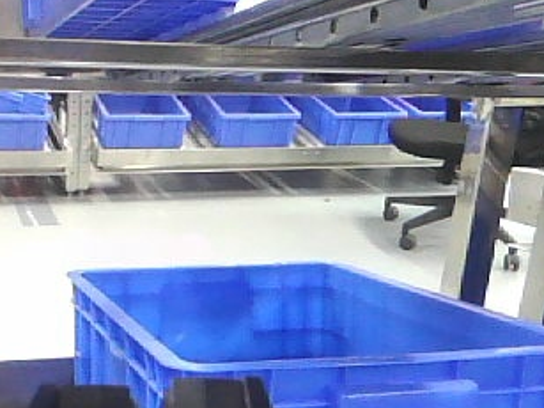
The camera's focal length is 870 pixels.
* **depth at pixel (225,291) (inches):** 39.6
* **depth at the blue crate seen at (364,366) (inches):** 24.1
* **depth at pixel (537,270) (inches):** 41.3
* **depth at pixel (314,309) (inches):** 42.4
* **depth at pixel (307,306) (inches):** 42.2
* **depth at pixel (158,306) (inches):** 37.4
